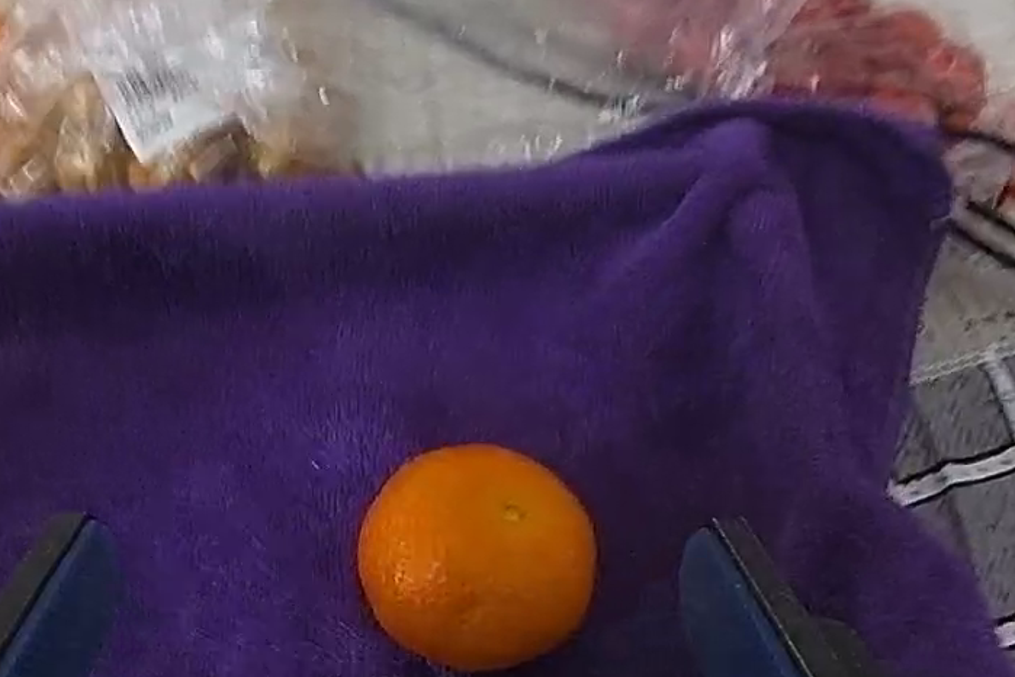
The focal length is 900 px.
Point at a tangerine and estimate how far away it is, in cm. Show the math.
Position in the image: (474, 545)
Edge pixels: (357, 557), (596, 557)
Size in the image = 596 − 357 = 239 px
Physical size ≈ 4.0 cm
Distance = focal length × physical size ÷ size in the image = 900 × 4.0 ÷ 239 = 15.1 cm
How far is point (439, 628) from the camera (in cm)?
13.8
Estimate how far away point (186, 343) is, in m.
0.205
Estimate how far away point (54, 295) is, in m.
0.206
